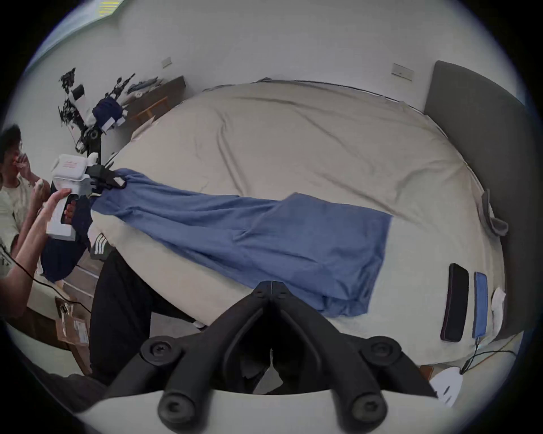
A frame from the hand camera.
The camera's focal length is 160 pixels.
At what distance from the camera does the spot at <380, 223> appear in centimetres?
About 22.2 cm.

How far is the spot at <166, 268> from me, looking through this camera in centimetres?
About 23.7 cm.

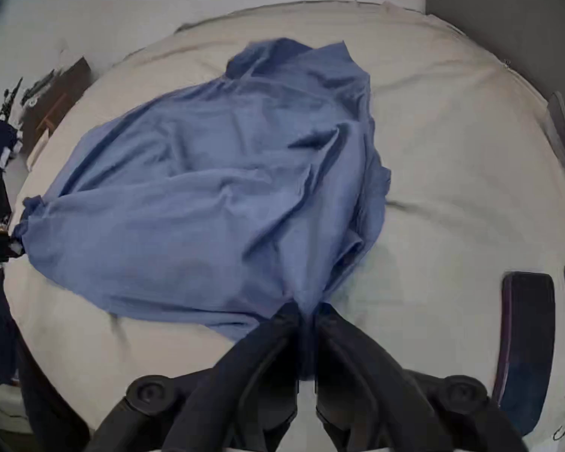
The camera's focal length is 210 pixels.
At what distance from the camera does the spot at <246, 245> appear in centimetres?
About 13.6 cm.

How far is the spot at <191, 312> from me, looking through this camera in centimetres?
About 13.7 cm.

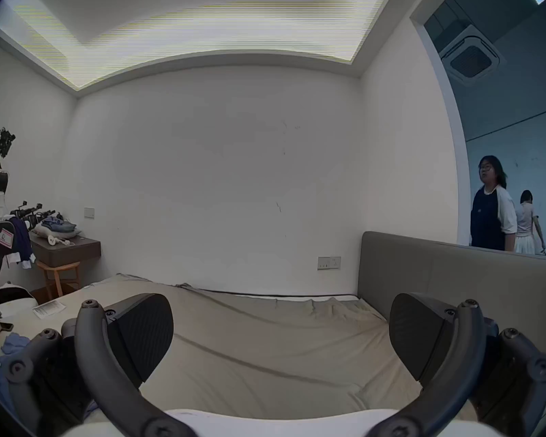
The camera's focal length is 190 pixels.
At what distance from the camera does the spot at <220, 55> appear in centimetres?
About 121.1 cm.

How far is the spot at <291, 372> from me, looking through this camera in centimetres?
About 59.4 cm.

